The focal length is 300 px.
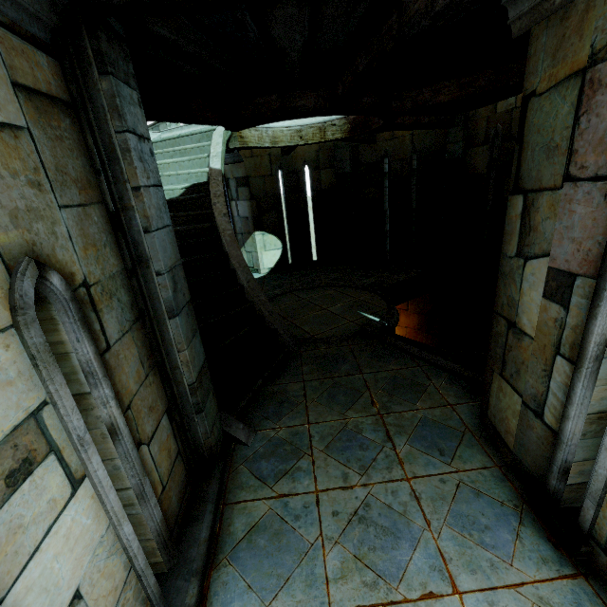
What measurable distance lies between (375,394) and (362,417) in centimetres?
52

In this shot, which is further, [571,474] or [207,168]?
[207,168]

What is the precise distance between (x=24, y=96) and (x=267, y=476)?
3.57 m

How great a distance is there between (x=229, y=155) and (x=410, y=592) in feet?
36.0

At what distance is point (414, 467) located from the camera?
3.21 metres

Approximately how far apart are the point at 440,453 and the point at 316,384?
194 cm

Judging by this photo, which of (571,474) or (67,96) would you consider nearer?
(67,96)

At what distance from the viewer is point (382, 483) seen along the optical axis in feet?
10.1

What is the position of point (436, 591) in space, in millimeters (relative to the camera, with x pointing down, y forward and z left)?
(2127, 2242, -984)

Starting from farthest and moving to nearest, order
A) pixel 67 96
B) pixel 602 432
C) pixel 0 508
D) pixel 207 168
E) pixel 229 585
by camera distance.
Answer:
1. pixel 207 168
2. pixel 229 585
3. pixel 602 432
4. pixel 67 96
5. pixel 0 508

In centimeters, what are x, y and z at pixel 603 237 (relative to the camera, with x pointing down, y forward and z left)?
(-41, 191, -189)

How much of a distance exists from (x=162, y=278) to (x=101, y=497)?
5.16 feet

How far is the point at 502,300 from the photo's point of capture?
3.02m

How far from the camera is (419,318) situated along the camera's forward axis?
34.8ft

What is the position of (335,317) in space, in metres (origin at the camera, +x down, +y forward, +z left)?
(0.32, 6.98, -0.73)

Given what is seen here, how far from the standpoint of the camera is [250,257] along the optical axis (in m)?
11.4

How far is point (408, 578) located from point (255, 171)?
34.3 feet

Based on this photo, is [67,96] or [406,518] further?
[406,518]

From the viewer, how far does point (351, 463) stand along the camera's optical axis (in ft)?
10.9

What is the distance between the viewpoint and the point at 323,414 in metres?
4.07

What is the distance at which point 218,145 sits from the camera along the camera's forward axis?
650cm

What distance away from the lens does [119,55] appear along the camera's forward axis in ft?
7.35

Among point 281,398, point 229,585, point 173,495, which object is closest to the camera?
point 229,585
